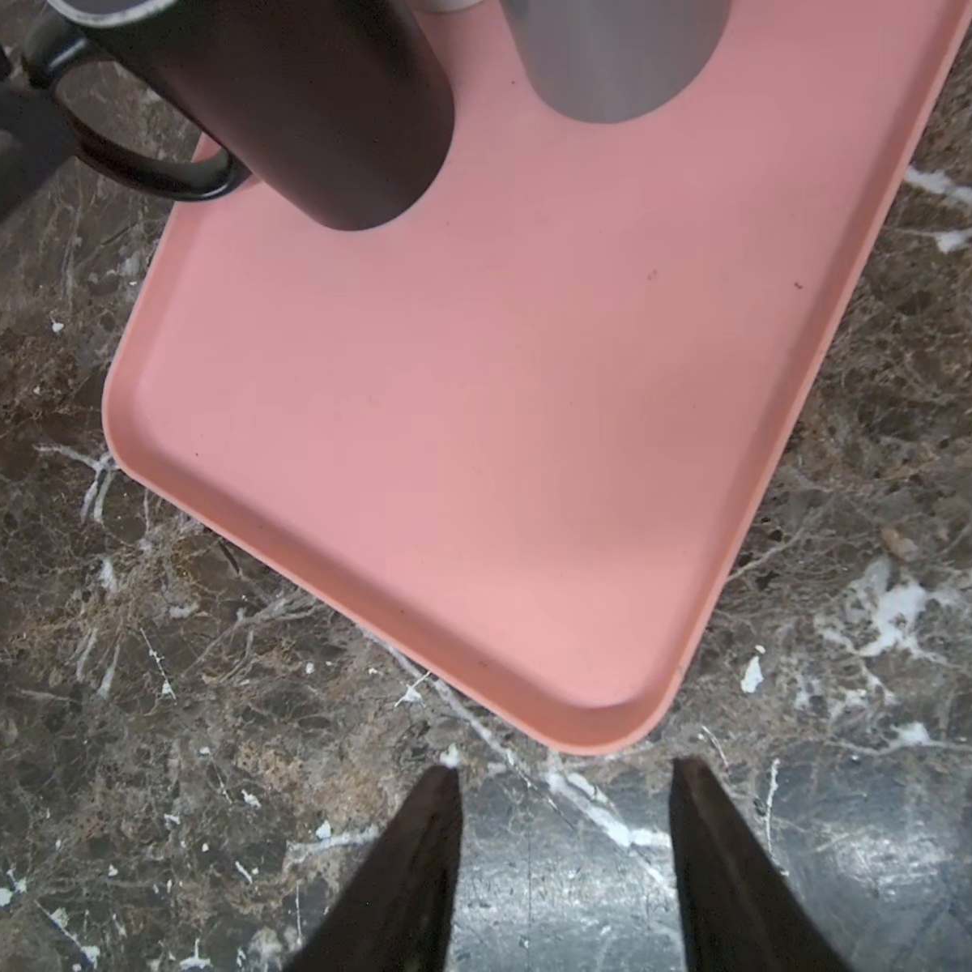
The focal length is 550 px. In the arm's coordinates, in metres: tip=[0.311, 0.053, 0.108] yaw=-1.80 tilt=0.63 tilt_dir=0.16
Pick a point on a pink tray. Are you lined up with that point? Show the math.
Pink tray: at (472, 407)
Going straight down, the gripper lands at: (635, 670)
Error right in the image: about -0.060 m
Error up in the image: about 0.089 m
Image right, in the arm's axes = (cos(yaw), sin(yaw)) = (cos(-1.80), sin(-1.80)) = (-0.227, -0.974)
Image up, in the arm's axes = (-sin(yaw), cos(yaw)) = (0.974, -0.227)
Move = error right * image right + error up * image up = -0.060 * (-0.227, -0.974) + 0.089 * (0.974, -0.227) = (0.100, 0.038) m
New position = tip + move = (0.311, 0.053) + (0.100, 0.038) = (0.411, 0.091) m
Distance to move = sqrt(0.100^2 + 0.038^2) = 0.107 m
Lined up (within 0.02 m)? 0.107 >= 0.02, so no
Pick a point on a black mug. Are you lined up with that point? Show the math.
Black mug: at (310, 83)
Going straight down, the gripper lands at: (635, 670)
Error right in the image: about -0.090 m
Error up in the image: about 0.175 m
Image right, in the arm's axes = (cos(yaw), sin(yaw)) = (cos(-1.80), sin(-1.80)) = (-0.227, -0.974)
Image up, in the arm's axes = (-sin(yaw), cos(yaw)) = (0.974, -0.227)
Move = error right * image right + error up * image up = -0.090 * (-0.227, -0.974) + 0.175 * (0.974, -0.227) = (0.191, 0.048) m
New position = tip + move = (0.311, 0.053) + (0.191, 0.048) = (0.502, 0.101) m
Distance to move = sqrt(0.191^2 + 0.048^2) = 0.197 m
Lined up (within 0.02 m)? 0.197 >= 0.02, so no
